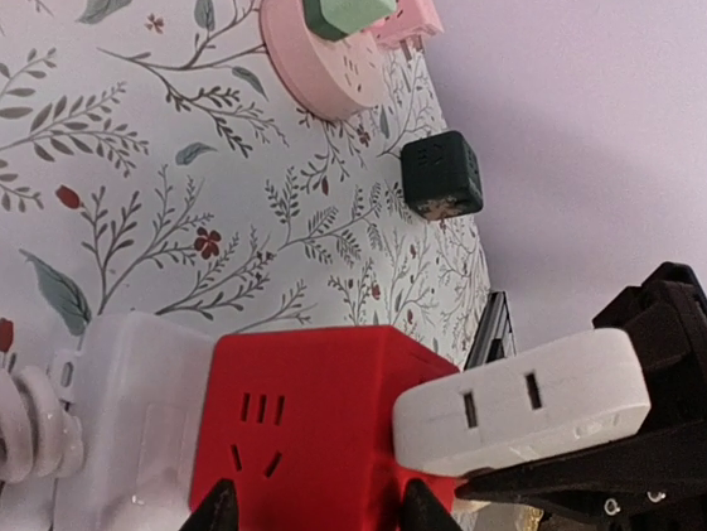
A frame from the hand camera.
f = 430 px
Question: Which direction of camera yaw, right or left, would take the white plastic power strip located at 129,448 farther from the middle of the image?
Answer: right

Question: If a visual-servo error is the white plastic power strip located at 129,448's pixel position minus the red cube-shaped plug located at 298,442's, does the x part of that error point left or right?
Answer: left

